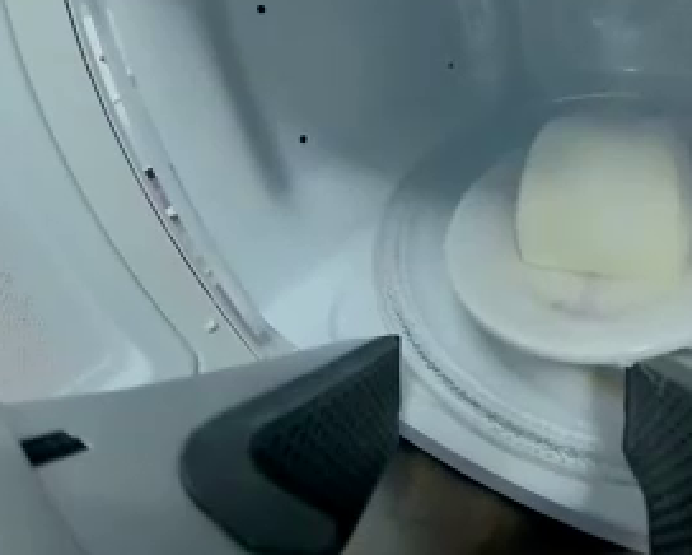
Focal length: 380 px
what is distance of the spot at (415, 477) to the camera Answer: approximately 159mm
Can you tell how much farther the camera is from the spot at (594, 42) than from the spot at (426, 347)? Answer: approximately 64mm
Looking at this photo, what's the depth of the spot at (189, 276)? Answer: approximately 171mm
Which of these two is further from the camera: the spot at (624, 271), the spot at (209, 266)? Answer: the spot at (209, 266)
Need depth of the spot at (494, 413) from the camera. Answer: approximately 114mm
